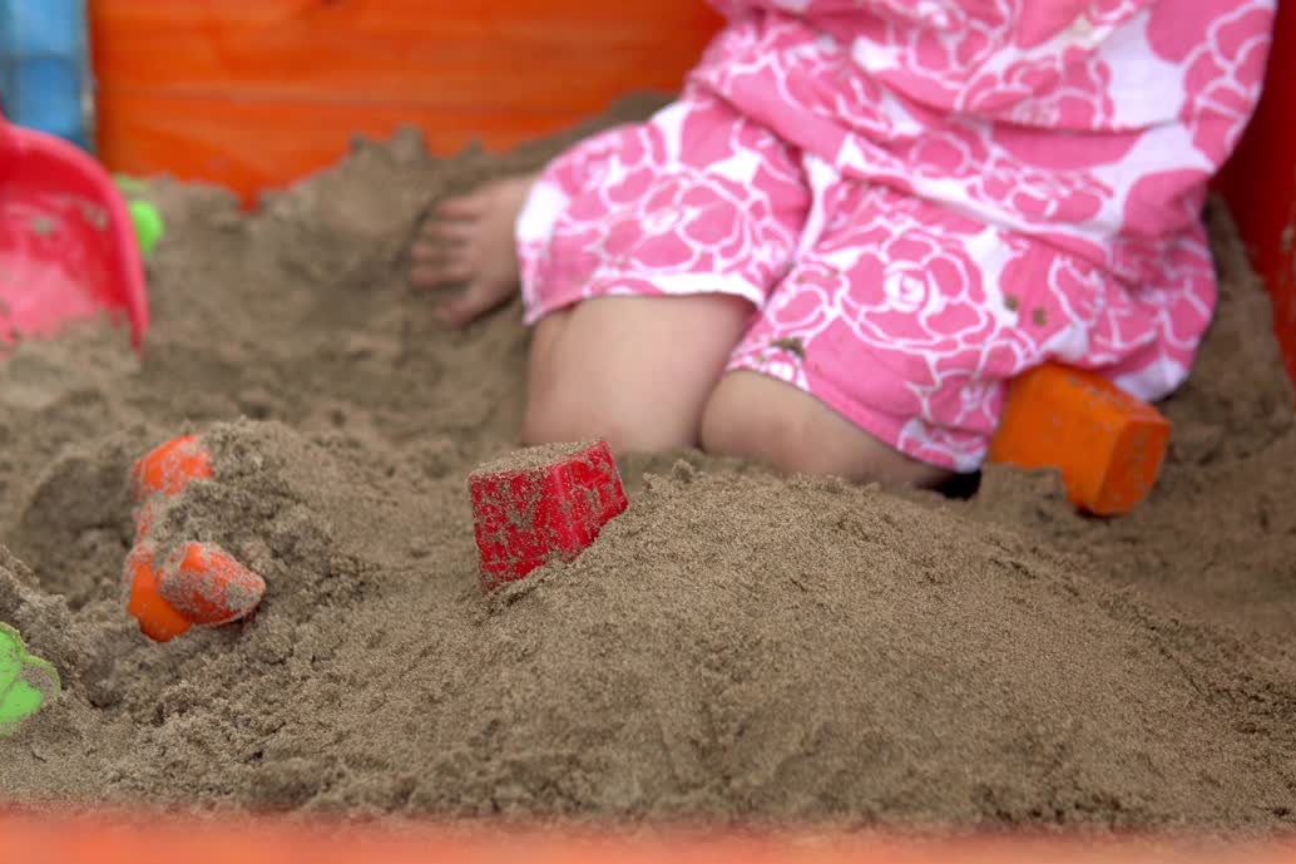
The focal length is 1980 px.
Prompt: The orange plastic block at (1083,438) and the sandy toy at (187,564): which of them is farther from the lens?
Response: the orange plastic block

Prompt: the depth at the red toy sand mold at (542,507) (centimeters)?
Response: approximately 68.1 cm

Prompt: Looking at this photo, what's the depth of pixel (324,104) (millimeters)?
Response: approximately 1072 mm

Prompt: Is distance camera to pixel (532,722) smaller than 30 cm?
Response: no

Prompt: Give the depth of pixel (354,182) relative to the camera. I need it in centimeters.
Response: approximately 105.1 cm

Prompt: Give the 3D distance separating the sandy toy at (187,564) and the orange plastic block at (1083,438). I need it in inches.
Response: approximately 14.7 in

